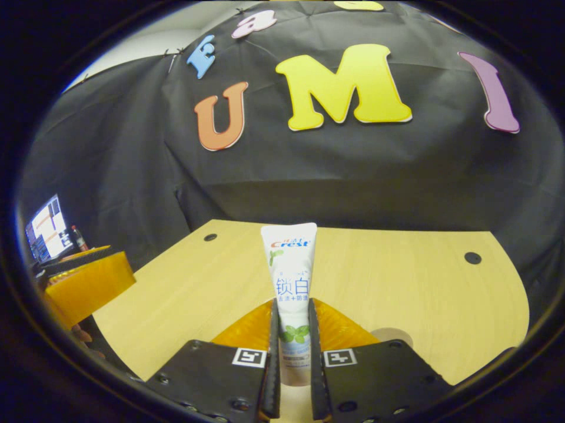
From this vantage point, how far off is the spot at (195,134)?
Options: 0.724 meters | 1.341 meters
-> 0.724 meters
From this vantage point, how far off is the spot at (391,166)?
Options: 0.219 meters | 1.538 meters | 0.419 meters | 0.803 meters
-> 0.419 meters
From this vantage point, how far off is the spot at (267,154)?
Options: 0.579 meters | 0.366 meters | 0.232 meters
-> 0.579 meters
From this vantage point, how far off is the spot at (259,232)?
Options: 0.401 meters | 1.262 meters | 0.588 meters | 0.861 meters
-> 0.588 meters
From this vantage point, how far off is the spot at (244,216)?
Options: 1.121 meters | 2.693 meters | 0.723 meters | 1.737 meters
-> 0.723 meters
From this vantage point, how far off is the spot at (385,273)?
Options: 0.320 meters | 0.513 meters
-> 0.320 meters
